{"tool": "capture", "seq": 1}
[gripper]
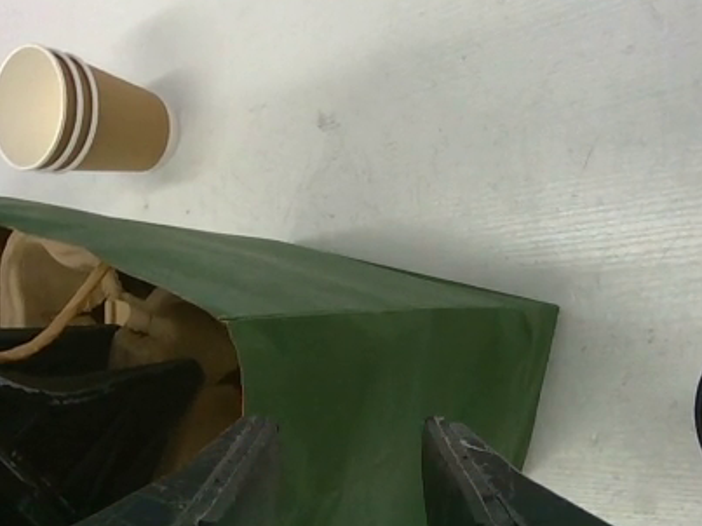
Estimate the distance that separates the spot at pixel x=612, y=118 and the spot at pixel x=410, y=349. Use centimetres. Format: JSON {"estimate_cm": 22.9}
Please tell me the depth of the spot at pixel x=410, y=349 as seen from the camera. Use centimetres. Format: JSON {"estimate_cm": 22.7}
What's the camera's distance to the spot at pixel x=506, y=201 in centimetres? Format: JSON {"estimate_cm": 41.6}
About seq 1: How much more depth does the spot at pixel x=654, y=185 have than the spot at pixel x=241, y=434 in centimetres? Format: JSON {"estimate_cm": 25.5}
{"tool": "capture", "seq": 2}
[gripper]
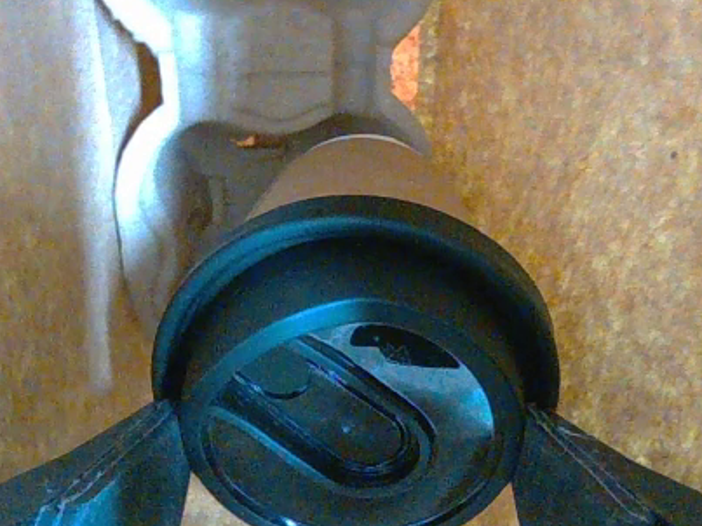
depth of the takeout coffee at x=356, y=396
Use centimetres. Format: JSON {"estimate_cm": 13.0}
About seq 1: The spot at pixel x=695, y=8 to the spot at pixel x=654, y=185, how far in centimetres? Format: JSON {"estimate_cm": 9.3}
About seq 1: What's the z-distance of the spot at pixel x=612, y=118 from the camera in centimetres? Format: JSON {"estimate_cm": 38.4}
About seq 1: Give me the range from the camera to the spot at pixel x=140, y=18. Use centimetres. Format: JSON {"estimate_cm": 59.7}
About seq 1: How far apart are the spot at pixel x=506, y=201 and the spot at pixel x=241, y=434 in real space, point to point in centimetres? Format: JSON {"estimate_cm": 32.7}
